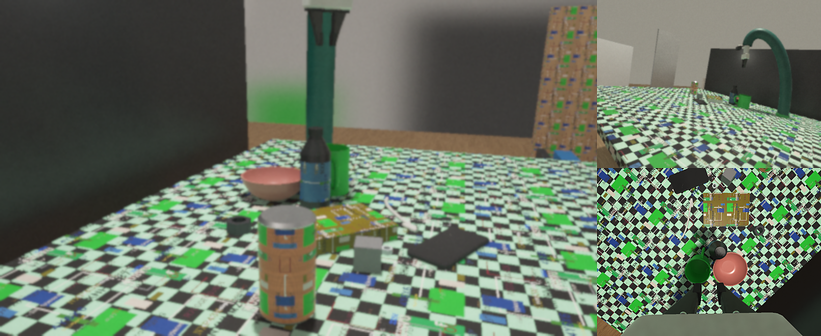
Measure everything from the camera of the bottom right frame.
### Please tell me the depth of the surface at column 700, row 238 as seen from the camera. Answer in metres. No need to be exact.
0.43 m

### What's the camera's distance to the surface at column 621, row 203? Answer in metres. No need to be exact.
0.40 m

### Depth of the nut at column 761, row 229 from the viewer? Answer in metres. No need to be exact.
0.42 m

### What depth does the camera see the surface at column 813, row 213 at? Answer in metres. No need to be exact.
0.42 m

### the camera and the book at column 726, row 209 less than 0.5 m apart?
yes

